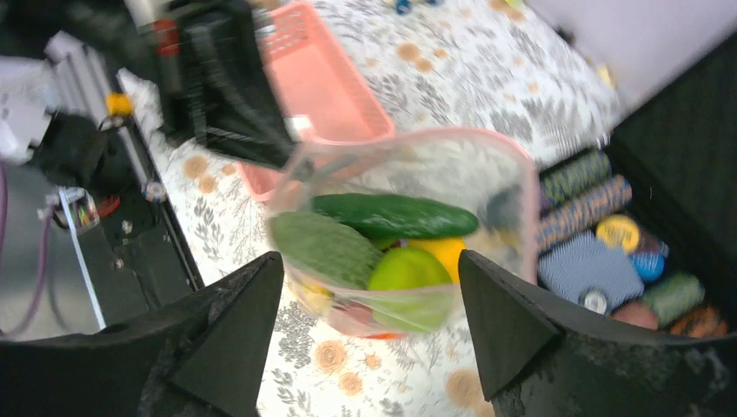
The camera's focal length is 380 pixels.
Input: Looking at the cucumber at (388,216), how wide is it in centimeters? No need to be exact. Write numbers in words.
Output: three centimetres
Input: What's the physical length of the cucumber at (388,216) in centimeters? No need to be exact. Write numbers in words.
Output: twelve centimetres
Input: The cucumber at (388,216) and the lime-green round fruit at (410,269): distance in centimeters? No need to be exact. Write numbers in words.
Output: five centimetres
